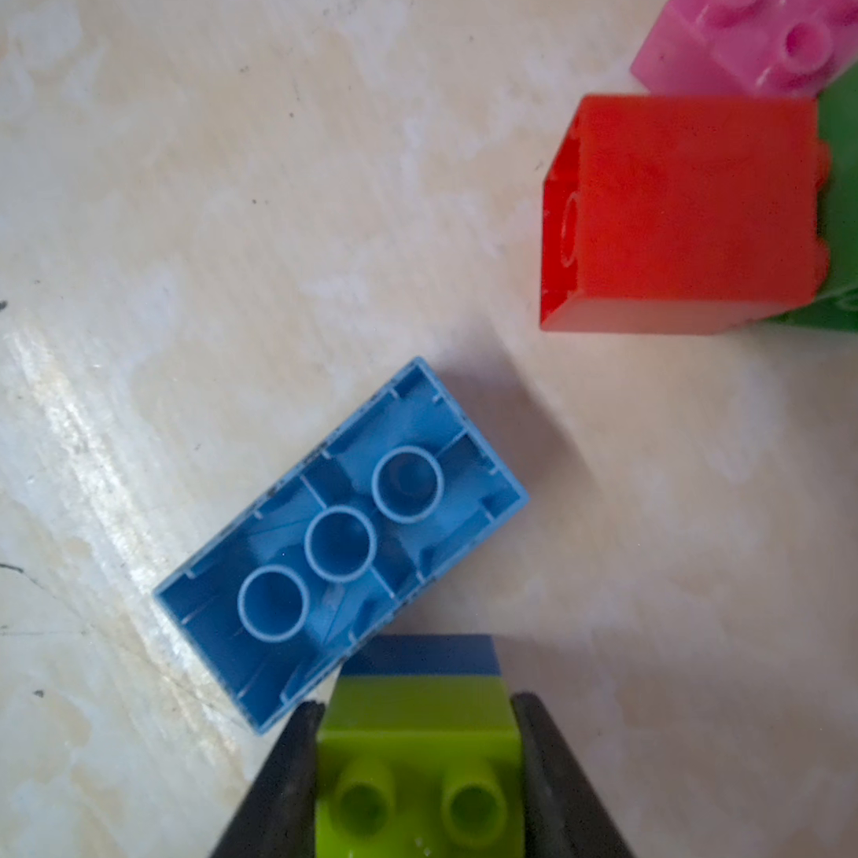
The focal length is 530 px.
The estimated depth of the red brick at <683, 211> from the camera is 8 cm.
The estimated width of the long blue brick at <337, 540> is 3 cm.
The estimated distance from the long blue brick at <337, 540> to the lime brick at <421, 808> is 4 cm.
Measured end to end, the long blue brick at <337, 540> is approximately 6 cm.
